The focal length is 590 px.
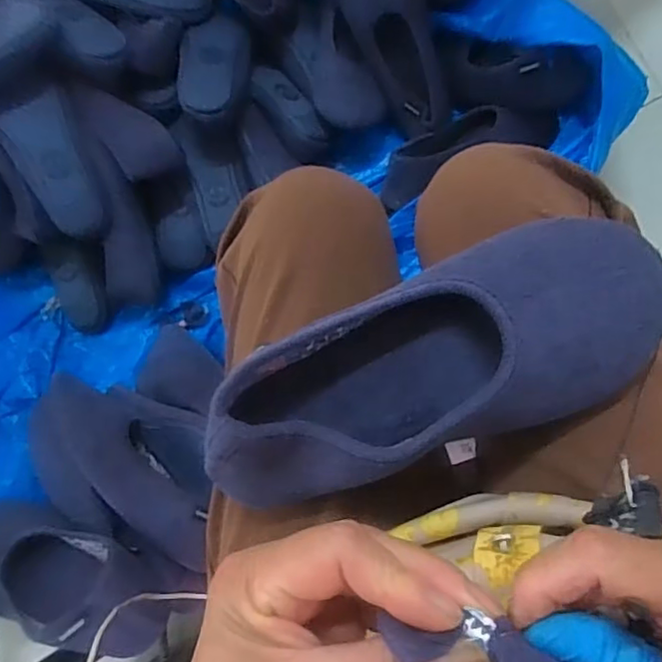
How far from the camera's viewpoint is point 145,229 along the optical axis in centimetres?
82.3

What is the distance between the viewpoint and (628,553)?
0.574 ft

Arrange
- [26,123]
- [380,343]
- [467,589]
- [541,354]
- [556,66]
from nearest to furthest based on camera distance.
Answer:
[467,589]
[541,354]
[380,343]
[556,66]
[26,123]

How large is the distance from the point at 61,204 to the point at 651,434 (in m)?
0.75

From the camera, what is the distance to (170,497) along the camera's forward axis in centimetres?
61.7

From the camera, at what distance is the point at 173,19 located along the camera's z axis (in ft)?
2.58

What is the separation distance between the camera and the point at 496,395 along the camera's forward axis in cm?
28.0

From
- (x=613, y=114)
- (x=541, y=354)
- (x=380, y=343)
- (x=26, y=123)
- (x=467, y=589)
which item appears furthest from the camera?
(x=26, y=123)

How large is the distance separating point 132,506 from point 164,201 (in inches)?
16.47

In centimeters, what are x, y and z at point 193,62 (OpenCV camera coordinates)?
(-17.5, -34.2, 78.0)

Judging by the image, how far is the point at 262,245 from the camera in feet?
1.26

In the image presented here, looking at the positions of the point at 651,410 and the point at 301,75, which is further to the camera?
the point at 301,75

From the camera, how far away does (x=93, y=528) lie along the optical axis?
0.61 meters

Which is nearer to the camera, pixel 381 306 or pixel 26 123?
pixel 381 306

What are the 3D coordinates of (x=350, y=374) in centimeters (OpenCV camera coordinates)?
(1.2, 2.5, 33.1)

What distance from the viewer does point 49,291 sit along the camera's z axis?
903 mm

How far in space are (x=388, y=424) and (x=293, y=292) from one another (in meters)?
0.10

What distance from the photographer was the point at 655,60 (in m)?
0.81

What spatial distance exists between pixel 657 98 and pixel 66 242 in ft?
2.78

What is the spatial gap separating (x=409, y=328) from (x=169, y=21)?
650 mm

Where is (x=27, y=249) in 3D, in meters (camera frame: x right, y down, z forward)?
(-0.436, -0.116, 0.880)

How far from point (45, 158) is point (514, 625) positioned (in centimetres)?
79.2

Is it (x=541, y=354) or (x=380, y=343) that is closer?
(x=541, y=354)
